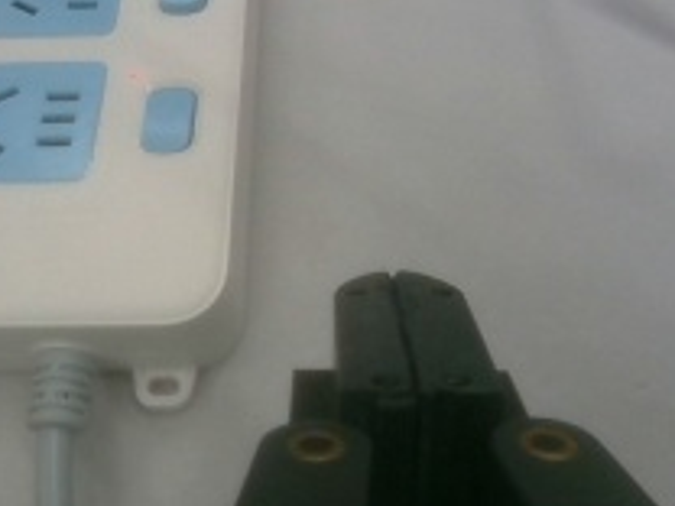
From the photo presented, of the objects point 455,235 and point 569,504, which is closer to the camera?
point 569,504

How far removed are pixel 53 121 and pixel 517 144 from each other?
118 mm

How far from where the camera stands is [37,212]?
0.488ft

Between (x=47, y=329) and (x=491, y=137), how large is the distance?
4.85 inches

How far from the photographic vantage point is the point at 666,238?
180 millimetres

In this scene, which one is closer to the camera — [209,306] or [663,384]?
[209,306]

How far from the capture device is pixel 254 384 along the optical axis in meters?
0.161

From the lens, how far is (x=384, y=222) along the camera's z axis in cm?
18.2

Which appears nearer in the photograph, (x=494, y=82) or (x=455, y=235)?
(x=455, y=235)

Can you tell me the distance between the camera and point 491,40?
0.210m

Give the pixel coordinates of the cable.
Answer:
(53,445)

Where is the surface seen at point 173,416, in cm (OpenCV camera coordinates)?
(-3.7, 3.7, 15.8)

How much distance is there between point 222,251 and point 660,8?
0.160 m

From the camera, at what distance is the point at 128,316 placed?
13.8 centimetres

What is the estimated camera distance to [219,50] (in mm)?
170

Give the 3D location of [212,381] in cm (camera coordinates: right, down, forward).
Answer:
(-2.9, 3.0, 16.1)

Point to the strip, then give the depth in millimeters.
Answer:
[82,121], 160 millimeters

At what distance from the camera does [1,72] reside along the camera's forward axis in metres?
0.166

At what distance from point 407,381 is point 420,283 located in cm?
3.5
